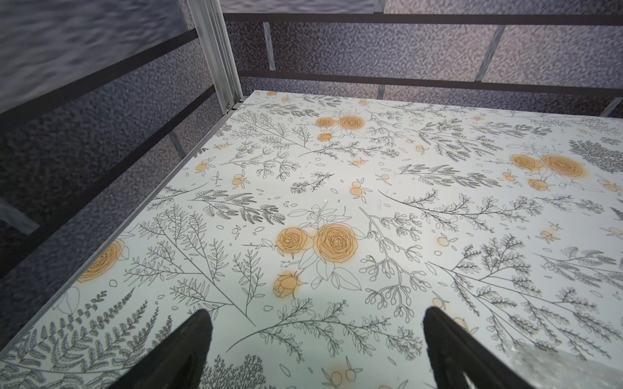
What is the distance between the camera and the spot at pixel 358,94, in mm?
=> 408 mm
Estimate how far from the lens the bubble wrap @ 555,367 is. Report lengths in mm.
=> 137 mm
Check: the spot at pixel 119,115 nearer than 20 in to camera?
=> Yes
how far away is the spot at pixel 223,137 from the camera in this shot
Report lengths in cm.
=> 31.9 cm
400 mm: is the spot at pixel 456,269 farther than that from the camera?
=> No
